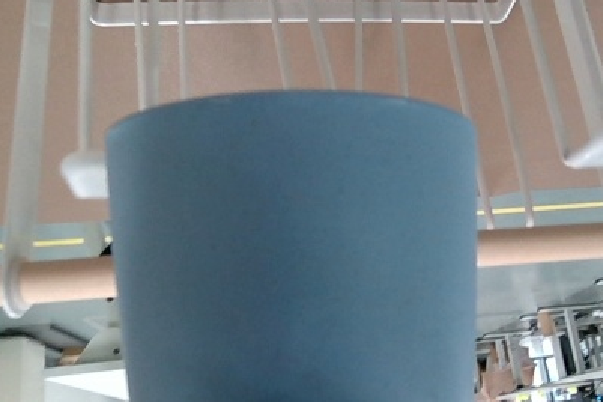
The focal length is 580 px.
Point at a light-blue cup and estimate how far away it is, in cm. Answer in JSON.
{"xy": [295, 228], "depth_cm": 8.5}
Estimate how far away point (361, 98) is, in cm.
8.5
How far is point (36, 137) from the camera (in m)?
0.211
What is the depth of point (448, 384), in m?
0.102
